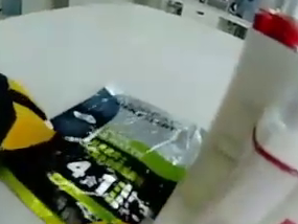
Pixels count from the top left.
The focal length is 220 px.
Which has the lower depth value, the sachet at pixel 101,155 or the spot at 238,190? The spot at 238,190.
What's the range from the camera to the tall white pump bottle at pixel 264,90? 8.6 cm.
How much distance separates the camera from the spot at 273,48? 8.2 cm.
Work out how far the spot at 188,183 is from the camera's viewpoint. 13.4 cm.
